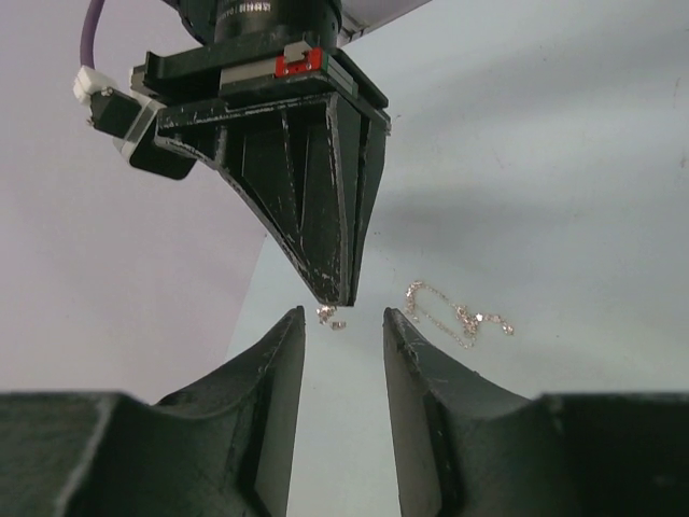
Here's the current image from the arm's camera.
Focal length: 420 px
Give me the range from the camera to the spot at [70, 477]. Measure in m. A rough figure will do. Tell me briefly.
The spot at [70, 477] is at a depth of 0.03 m.
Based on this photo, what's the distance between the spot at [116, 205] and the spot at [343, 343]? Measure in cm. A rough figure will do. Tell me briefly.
Straight-line distance, the spot at [116, 205] to the spot at [343, 343]: 35 cm.
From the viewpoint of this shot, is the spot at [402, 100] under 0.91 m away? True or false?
True
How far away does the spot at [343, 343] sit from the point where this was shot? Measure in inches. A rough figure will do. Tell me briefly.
Seen from the camera, the spot at [343, 343] lies at a depth of 18 in.
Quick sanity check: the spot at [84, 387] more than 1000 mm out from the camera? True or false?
False
